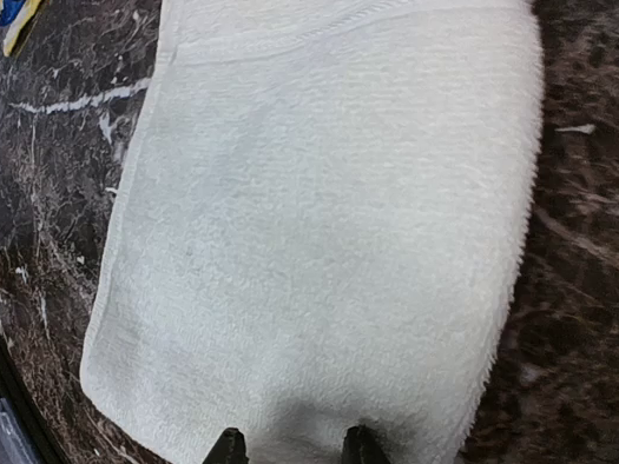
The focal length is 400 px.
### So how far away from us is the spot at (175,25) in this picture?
5.5 inches

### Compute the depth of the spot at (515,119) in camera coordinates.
3.0 inches

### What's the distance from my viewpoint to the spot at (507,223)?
3.1 inches

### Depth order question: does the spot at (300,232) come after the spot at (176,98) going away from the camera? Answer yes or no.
No

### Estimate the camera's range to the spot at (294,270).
4.1 inches

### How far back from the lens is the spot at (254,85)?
4.6 inches

